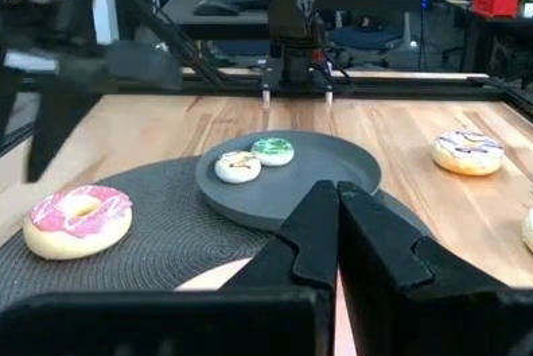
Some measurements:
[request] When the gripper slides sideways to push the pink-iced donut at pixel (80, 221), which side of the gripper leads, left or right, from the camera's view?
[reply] left
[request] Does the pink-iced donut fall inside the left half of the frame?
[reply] yes
